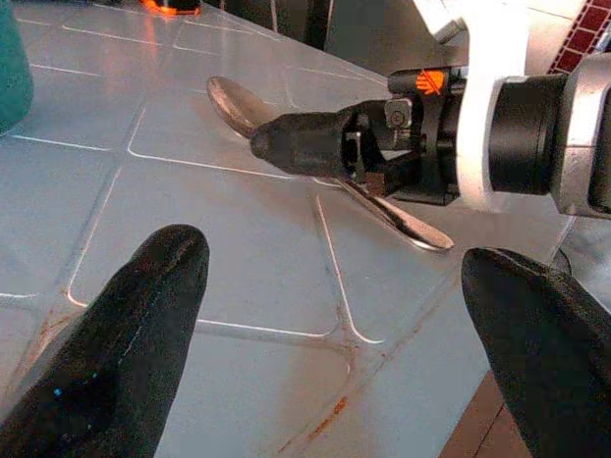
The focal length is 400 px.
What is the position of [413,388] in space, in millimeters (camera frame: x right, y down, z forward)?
(38, 57, 140)

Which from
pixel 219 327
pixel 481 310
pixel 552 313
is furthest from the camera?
pixel 219 327

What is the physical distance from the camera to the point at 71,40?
1.185 feet

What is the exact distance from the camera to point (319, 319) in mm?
157

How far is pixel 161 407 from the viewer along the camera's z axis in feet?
0.245

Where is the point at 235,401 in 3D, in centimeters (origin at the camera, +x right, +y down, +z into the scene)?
(-2.2, 5.5, 12.6)

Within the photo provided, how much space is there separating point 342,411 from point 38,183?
0.177 metres

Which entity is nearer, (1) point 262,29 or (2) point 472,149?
(2) point 472,149

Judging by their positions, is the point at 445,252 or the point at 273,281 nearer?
the point at 273,281

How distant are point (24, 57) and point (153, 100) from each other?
84 millimetres

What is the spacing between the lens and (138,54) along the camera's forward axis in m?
0.362

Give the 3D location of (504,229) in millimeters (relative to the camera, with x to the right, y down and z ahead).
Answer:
(114, 0, 225)

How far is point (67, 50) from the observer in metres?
0.340

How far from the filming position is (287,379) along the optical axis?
0.444 feet

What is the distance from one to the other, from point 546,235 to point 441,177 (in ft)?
0.355

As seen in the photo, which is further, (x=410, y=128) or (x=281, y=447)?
(x=410, y=128)

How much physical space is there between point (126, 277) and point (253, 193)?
5.69 inches

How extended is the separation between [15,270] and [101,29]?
34.8 centimetres

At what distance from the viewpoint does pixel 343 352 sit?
0.148 metres

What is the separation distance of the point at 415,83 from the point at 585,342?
0.414 feet

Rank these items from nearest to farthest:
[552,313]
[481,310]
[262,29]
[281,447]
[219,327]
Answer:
1. [552,313]
2. [481,310]
3. [281,447]
4. [219,327]
5. [262,29]

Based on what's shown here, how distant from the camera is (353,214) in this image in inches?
8.44

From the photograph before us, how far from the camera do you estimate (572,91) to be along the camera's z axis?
0.131 meters
